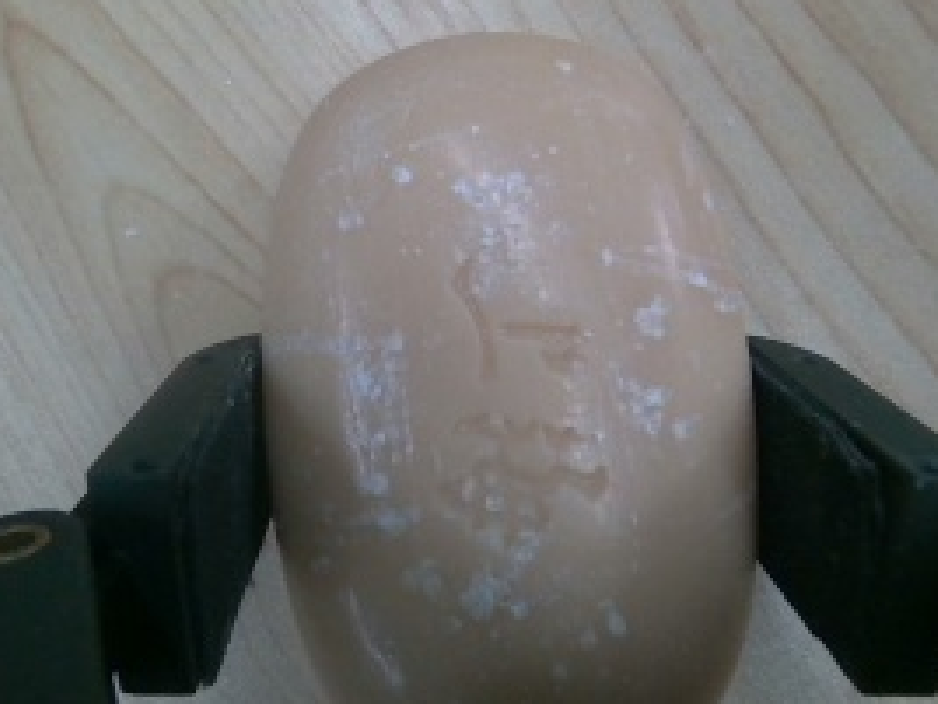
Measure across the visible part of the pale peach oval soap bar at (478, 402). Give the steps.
Actual span ≈ 4.9 cm
Edges: (268, 409), (751, 395)
Span in pixels = sqrt((751 - 268)^2 + (409 - 395)^2) = 483 px
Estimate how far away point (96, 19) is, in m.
0.115
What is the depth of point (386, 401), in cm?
7.0
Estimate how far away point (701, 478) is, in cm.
7.1
